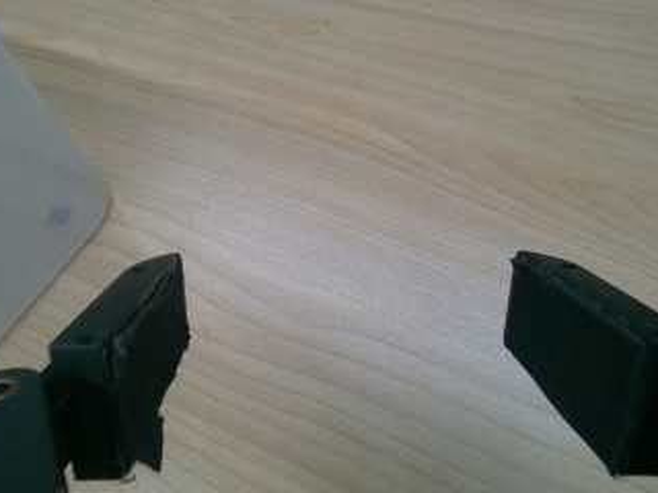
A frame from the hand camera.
Find the depth of the point at (280, 183). (in meters)
The point at (280, 183) lies at roughly 0.221 m from the camera.
What depth does the camera see the point at (313, 467) at (meters)?
The point at (313, 467) sits 0.154 m from the camera.
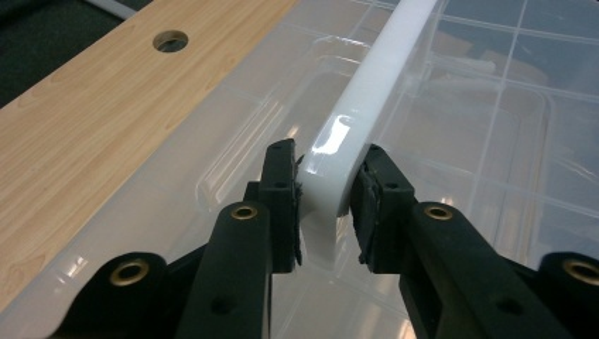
Find the depth of the point at (82, 75). (in meters)
The point at (82, 75) lies at roughly 0.397 m from the camera.
What depth does the camera see the handle @ (375, 84) at (meters)?
The handle @ (375, 84) sits 0.125 m from the camera.
